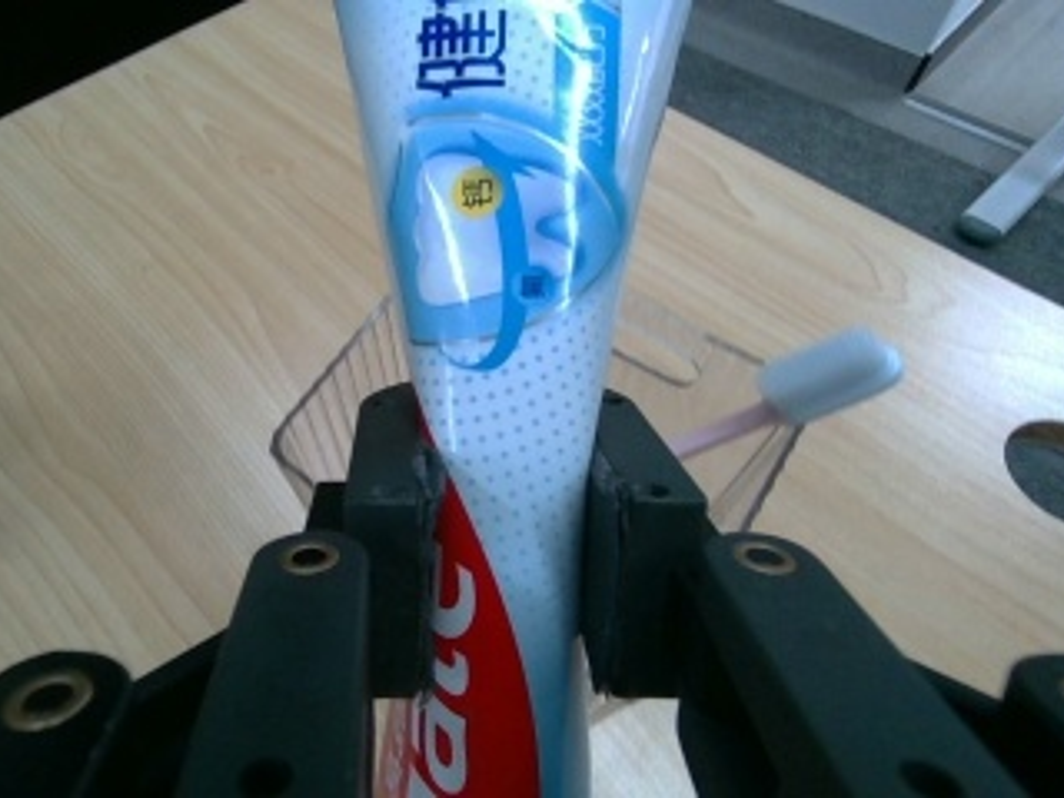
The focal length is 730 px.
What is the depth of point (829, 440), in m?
0.300
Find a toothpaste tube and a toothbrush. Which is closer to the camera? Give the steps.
Toothpaste tube: at (510, 88), depth ≈ 7.7 cm
Toothbrush: at (836, 374), depth ≈ 15.9 cm
Comparison: 7.7 < 15.9
Closer: toothpaste tube
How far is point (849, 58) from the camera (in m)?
1.388
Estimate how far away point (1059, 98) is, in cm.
133.0
